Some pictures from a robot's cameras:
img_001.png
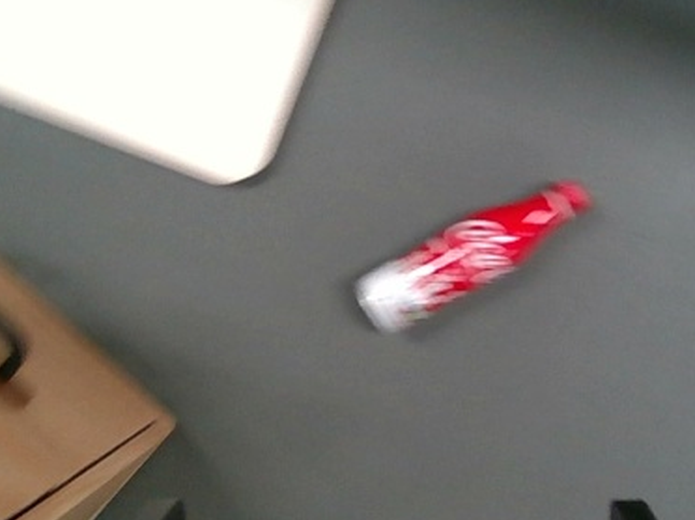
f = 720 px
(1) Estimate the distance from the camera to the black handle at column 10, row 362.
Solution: ~0.525 meters
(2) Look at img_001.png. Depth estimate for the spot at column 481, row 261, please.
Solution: ~0.562 meters
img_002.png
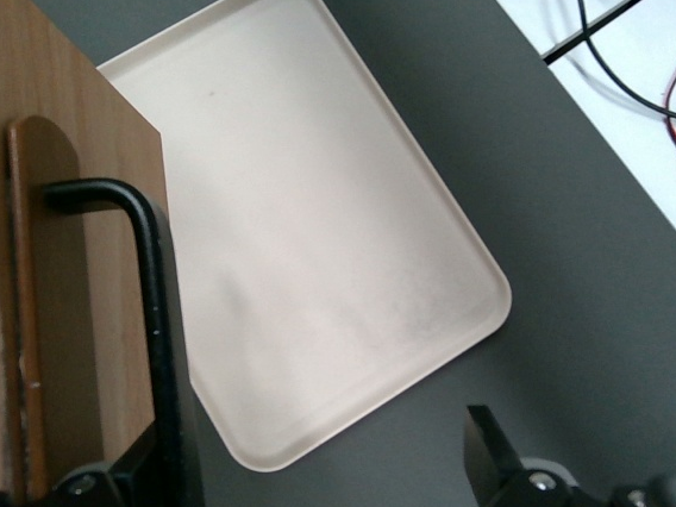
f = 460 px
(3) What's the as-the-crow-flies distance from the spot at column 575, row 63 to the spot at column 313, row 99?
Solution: ~0.254 meters
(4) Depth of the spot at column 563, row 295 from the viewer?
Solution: ~0.393 meters
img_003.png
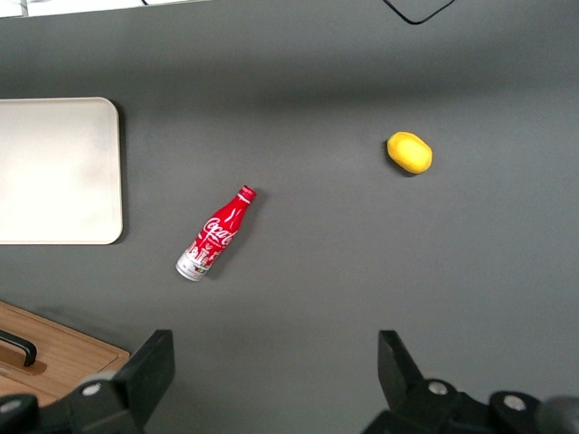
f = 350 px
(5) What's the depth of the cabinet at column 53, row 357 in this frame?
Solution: ~0.579 meters
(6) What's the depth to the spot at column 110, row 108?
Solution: ~0.628 meters
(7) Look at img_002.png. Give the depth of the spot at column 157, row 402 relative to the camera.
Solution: ~0.119 meters
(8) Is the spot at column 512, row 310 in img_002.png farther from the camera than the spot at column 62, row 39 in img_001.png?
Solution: no
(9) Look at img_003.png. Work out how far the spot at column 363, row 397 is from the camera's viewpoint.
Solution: ~0.648 meters
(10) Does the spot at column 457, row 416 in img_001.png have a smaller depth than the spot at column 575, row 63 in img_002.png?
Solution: no
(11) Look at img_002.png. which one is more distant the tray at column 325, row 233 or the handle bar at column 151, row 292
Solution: the tray
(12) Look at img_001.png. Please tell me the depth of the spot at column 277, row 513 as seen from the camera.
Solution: ~0.639 meters
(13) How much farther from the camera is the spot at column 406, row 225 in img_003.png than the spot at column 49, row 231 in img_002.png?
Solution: 0.482 meters
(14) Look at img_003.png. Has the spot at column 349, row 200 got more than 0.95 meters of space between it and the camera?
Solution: no
